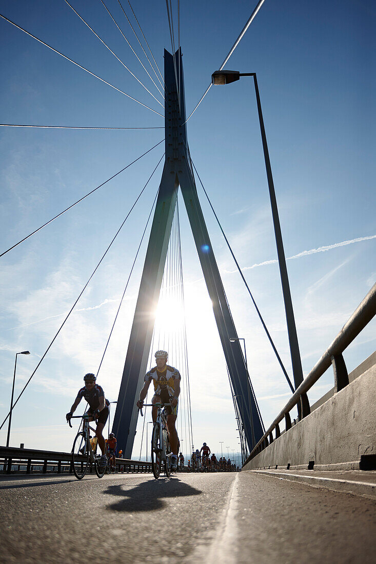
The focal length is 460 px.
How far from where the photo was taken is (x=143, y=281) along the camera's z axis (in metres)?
18.1

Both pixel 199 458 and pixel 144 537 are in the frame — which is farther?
pixel 199 458

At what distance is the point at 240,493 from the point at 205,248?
16.1 meters

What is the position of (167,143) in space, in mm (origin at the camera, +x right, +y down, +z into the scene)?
(-900, -6222, 20562)

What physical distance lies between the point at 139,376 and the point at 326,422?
13957mm

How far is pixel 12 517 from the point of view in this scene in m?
2.19

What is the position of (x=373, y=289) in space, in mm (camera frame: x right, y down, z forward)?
(1084, 43, 2666)

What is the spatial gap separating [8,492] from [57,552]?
2.80 metres

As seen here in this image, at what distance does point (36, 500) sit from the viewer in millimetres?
3059

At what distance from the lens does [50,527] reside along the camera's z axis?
6.08 ft

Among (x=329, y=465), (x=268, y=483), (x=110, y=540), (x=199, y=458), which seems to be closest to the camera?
(x=110, y=540)

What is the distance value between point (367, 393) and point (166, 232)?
1665cm

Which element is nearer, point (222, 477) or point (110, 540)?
point (110, 540)

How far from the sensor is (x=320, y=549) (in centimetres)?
121

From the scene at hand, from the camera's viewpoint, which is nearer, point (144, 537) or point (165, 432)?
point (144, 537)

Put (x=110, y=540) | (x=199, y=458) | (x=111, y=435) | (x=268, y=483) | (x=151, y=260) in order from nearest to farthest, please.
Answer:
(x=110, y=540), (x=268, y=483), (x=111, y=435), (x=151, y=260), (x=199, y=458)

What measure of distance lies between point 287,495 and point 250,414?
19191 millimetres

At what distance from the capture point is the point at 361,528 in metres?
1.43

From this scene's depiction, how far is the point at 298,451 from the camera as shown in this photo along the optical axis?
15.7 ft

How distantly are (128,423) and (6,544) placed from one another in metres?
15.6

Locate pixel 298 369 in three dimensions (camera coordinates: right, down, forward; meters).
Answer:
(1.91, 1.51, 7.89)

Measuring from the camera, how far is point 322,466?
354cm

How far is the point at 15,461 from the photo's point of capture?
9.88 m
